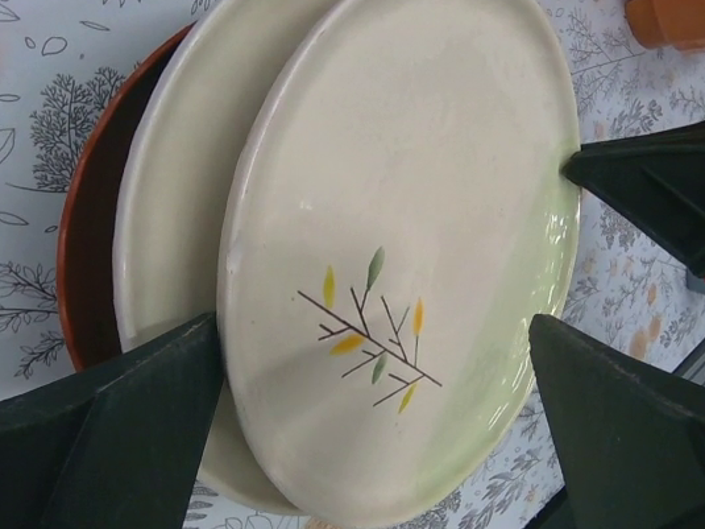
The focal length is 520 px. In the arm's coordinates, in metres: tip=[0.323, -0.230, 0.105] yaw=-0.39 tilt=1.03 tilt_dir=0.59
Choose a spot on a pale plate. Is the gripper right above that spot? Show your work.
Pale plate: pixel (399, 230)
Where the gripper would land: (338, 315)
Gap right in the image ≈ 0.027 m
Gap up in the image ≈ 0.026 m
Image right, in the arm's axes = (cos(yaw), sin(yaw)) = (cos(-0.39), sin(-0.39)) = (0.925, -0.380)
Image up, in the arm's axes = (-sin(yaw), cos(yaw)) = (0.380, 0.925)
Move = gap right * image right + gap up * image up = 0.027 * (0.925, -0.380) + 0.026 * (0.380, 0.925) = (0.035, 0.014) m
Target = tip + move = (0.323, -0.230) + (0.035, 0.014) = (0.358, -0.216) m
Length of the move = sqrt(0.035^2 + 0.014^2) = 0.038 m
Lined up (within 0.02 m)? 0.038 >= 0.02, so no
